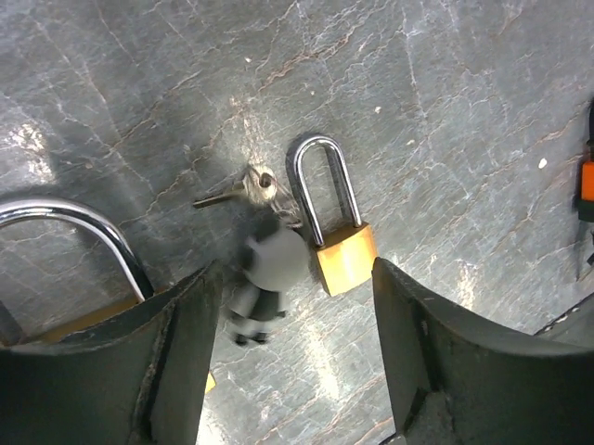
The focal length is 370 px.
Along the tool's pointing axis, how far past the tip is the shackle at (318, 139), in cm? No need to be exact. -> 4
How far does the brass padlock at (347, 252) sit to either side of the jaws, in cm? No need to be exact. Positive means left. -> -2
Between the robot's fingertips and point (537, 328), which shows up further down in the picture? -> Point (537, 328).
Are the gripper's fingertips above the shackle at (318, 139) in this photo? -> No.
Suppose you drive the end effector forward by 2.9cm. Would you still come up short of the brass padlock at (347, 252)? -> No.
